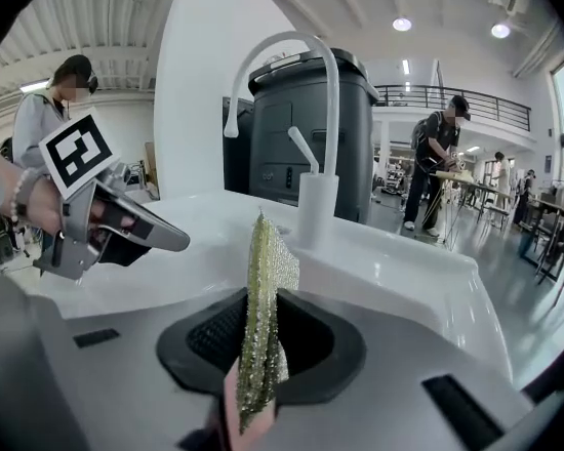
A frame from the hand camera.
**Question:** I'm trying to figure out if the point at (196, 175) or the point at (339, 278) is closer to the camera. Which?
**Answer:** point at (339, 278)

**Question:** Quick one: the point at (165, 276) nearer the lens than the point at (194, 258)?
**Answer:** Yes

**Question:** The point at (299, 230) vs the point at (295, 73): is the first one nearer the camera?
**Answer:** Yes

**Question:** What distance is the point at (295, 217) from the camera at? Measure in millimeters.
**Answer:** 320

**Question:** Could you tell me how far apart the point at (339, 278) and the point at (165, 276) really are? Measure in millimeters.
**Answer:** 313

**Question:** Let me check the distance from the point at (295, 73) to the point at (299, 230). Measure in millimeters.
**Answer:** 615

